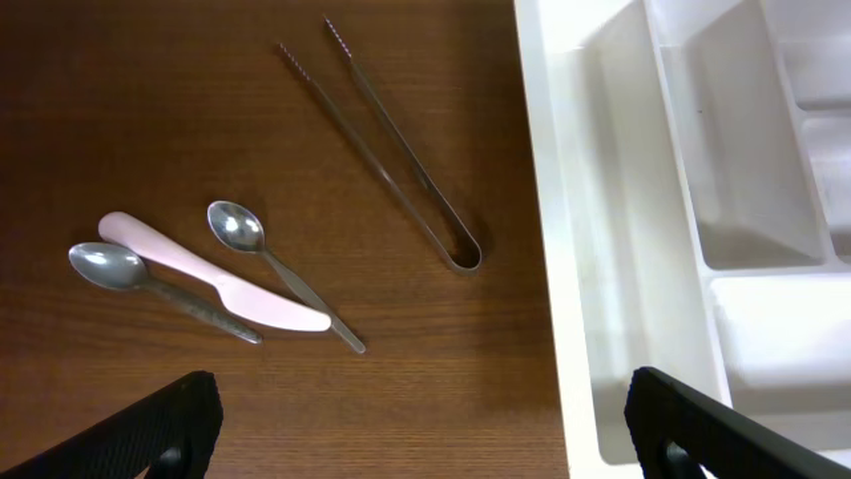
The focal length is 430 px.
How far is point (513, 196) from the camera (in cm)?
31.1
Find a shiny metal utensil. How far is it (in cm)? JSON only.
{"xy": [466, 261], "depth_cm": 29.9}
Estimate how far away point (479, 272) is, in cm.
29.8
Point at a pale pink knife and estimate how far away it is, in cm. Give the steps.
Position in the image: (249, 301)
Edges: (100, 223), (314, 331)
Apparent size = √((314 - 100)² + (331 - 223)²) = 240 px
Actual size ≈ 16.7 cm
Depth = focal length × actual size / apparent size = 430 × 16.7 / 240 = 29.9 cm
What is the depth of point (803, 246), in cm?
26.9
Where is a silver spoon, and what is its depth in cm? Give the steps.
Position in the image: (234, 224)
Edges: (213, 203), (362, 353)
Apparent size = √((362 - 213)² + (353 - 203)²) = 211 px
Actual size ≈ 13.9 cm
Depth = focal length × actual size / apparent size = 430 × 13.9 / 211 = 28.3 cm
